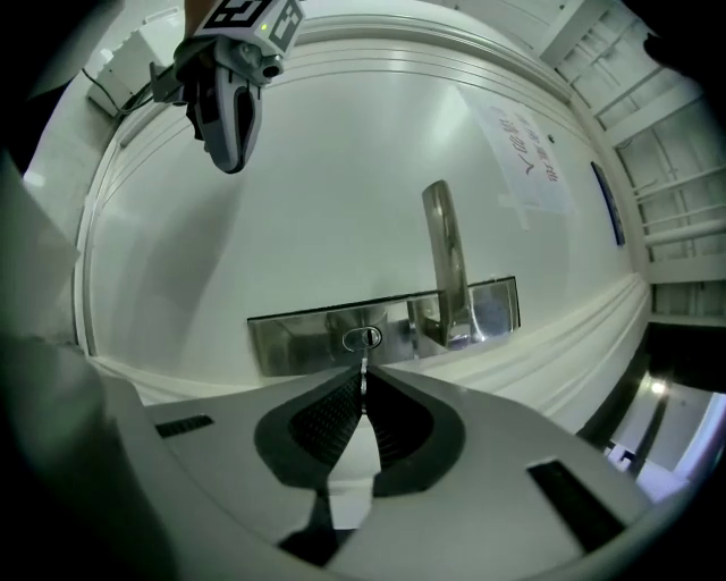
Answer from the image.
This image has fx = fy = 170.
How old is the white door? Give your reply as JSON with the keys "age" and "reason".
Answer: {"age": null, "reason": "The photo doesn't show when the door was made or installed, so its age can't be told."}
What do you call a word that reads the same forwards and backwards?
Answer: A palindrome
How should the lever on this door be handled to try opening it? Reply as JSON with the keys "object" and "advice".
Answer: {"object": "door handle", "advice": "Once the door is unlocked, grip the lever near its free end, turn it gently, and then push or pull the door without forcing it."}
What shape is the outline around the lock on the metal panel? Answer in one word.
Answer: Oval
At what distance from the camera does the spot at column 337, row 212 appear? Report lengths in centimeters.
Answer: About 18.4 cm
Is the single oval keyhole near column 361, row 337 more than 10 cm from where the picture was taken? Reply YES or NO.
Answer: YES
